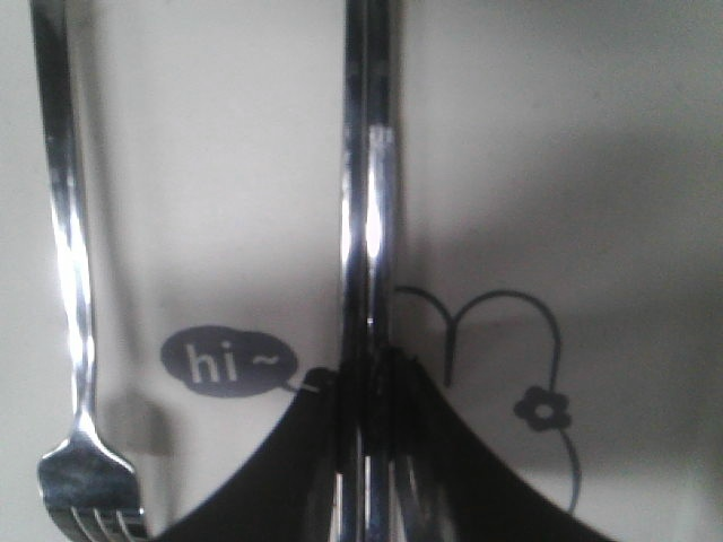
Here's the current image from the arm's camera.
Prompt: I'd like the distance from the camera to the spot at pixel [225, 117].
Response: 11.3 centimeters

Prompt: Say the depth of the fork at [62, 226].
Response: 12.1 centimeters

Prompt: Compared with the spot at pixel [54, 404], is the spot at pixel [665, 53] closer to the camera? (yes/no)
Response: yes

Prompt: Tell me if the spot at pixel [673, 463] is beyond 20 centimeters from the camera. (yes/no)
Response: no

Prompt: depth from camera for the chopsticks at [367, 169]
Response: 11.1 centimeters

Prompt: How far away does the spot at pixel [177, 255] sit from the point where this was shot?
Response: 12.3 centimeters

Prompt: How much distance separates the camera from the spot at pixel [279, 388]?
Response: 13.0 centimeters

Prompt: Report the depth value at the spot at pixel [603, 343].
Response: 11.8 centimeters

